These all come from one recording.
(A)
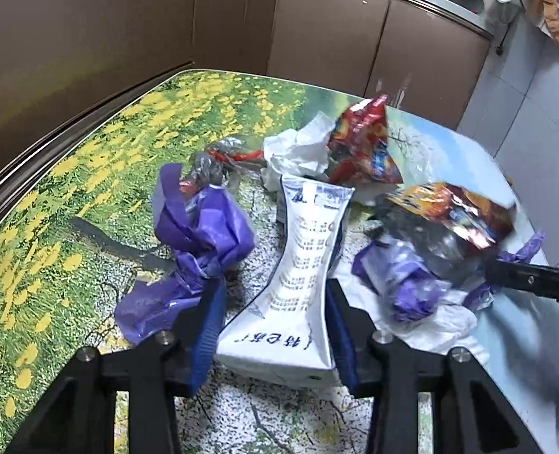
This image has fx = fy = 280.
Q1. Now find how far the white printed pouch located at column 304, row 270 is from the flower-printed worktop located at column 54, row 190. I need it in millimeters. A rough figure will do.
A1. The flower-printed worktop located at column 54, row 190 and the white printed pouch located at column 304, row 270 are 233 millimetres apart.

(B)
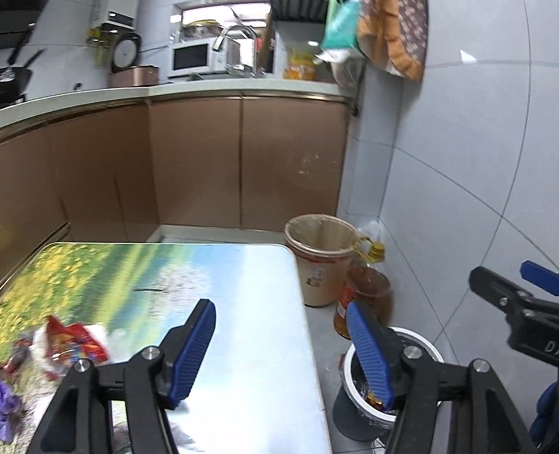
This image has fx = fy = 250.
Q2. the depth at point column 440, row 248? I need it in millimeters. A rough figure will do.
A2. From where the picture was taken, point column 440, row 248 is about 536 millimetres away.

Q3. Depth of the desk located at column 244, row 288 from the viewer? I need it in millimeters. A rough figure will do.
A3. Seen from the camera, the desk located at column 244, row 288 lies at a depth of 361 millimetres.

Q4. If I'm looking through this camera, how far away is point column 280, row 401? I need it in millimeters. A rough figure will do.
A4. The distance between the lens and point column 280, row 401 is 213 millimetres.

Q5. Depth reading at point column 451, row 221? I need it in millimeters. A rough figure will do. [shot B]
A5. The range from the camera to point column 451, row 221 is 497 millimetres.

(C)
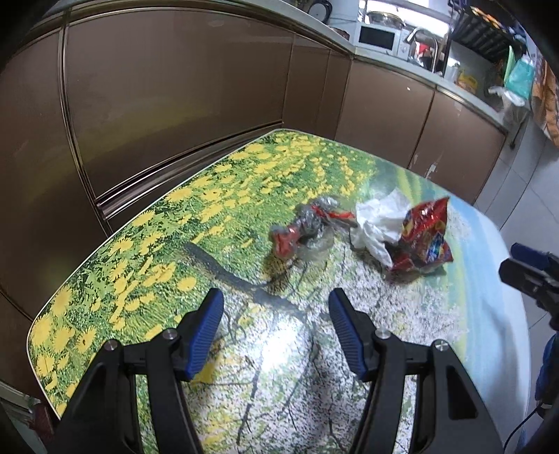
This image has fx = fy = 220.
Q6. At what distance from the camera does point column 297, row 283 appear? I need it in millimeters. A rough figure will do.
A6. Measured from the camera, point column 297, row 283 is 174 millimetres away.

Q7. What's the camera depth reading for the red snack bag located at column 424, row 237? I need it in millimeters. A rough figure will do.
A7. The red snack bag located at column 424, row 237 sits 174 millimetres from the camera.

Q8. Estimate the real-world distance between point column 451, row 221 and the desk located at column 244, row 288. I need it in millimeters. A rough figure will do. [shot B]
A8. Measured point to point, point column 451, row 221 and the desk located at column 244, row 288 are 486 millimetres apart.

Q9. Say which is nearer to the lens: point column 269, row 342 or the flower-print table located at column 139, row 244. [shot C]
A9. For point column 269, row 342 versus the flower-print table located at column 139, row 244, closer to the camera is point column 269, row 342.

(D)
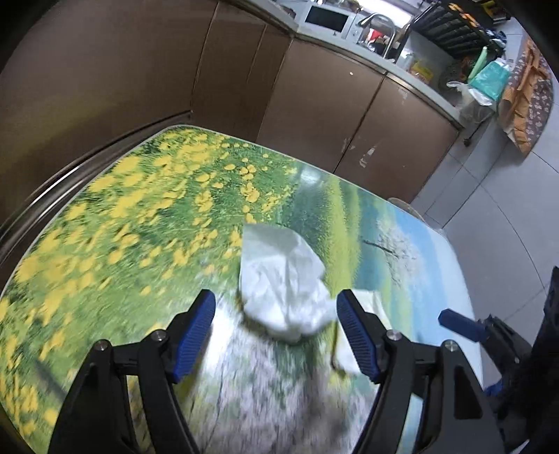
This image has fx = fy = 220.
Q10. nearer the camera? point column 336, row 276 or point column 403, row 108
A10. Of point column 336, row 276 and point column 403, row 108, the lower depth value goes to point column 336, row 276.

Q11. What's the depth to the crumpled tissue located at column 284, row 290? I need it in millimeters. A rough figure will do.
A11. Seen from the camera, the crumpled tissue located at column 284, row 290 lies at a depth of 134 millimetres.

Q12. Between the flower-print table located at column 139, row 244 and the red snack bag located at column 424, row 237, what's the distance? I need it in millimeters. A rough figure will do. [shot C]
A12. In the real scene, the flower-print table located at column 139, row 244 and the red snack bag located at column 424, row 237 are separated by 280 millimetres, point to point.

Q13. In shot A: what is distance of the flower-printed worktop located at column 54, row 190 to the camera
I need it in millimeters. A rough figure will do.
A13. The distance between the camera and the flower-printed worktop located at column 54, row 190 comes out to 188 millimetres.

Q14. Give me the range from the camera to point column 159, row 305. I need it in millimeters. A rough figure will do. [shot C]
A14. Relative to the camera, point column 159, row 305 sits at a depth of 143 millimetres.

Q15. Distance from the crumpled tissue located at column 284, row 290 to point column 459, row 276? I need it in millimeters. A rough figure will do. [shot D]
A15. A string stretched from point column 459, row 276 to the crumpled tissue located at column 284, row 290 would measure 356 millimetres.

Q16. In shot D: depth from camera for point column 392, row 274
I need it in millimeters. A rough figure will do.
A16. The z-distance from the camera to point column 392, row 274 is 224 millimetres.

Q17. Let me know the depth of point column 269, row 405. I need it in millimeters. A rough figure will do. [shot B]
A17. Seen from the camera, point column 269, row 405 lies at a depth of 209 millimetres.

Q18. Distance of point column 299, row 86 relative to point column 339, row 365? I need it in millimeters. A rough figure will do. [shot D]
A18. The distance of point column 339, row 365 from point column 299, row 86 is about 1035 millimetres.

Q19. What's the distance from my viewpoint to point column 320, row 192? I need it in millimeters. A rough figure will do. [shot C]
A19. The estimated depth of point column 320, row 192 from the camera is 274 millimetres.

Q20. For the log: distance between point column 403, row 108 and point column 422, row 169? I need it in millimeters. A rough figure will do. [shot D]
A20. The vector from point column 403, row 108 to point column 422, row 169 has a length of 321 millimetres.

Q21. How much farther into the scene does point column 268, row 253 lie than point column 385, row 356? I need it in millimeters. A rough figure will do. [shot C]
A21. The depth gap between point column 385, row 356 and the farther point column 268, row 253 is 133 millimetres.

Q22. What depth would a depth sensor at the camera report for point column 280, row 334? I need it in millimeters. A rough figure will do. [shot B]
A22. The z-distance from the camera to point column 280, row 334 is 293 millimetres.

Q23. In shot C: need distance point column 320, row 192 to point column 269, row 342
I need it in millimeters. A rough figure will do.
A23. A straight line from point column 320, row 192 to point column 269, row 342 would be 200 millimetres long.

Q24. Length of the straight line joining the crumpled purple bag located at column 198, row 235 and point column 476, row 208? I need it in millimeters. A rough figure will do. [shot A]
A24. The vector from the crumpled purple bag located at column 198, row 235 to point column 476, row 208 has a length of 183 millimetres.

